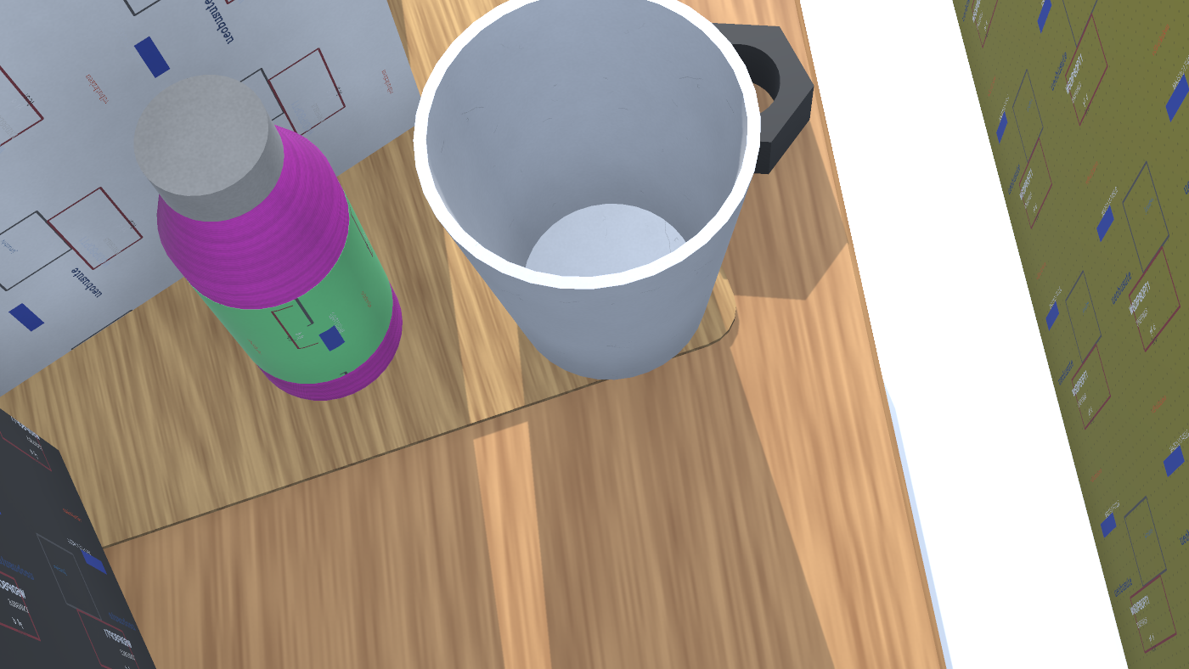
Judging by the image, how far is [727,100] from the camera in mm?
363

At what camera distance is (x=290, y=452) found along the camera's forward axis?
1.402ft

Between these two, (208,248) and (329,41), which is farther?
(329,41)

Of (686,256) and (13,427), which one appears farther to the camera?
(13,427)

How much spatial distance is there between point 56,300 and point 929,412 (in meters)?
0.821

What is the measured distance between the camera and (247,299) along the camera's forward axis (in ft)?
1.185

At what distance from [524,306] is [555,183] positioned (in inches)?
2.88

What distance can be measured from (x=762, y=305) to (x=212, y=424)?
0.161m

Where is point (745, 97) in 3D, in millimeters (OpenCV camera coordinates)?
(35, -55, 350)

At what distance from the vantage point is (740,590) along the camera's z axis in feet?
1.333

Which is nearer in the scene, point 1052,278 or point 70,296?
point 70,296

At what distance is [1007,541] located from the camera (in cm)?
109.3

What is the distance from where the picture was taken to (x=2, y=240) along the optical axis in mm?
383

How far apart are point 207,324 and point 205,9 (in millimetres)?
112

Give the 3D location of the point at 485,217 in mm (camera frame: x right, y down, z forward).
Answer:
(-29, -31, 399)

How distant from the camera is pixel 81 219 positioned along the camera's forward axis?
0.396 metres

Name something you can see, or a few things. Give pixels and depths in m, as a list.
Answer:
- bottle [267, 238]: 0.347 m

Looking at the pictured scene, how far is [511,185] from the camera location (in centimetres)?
41.2
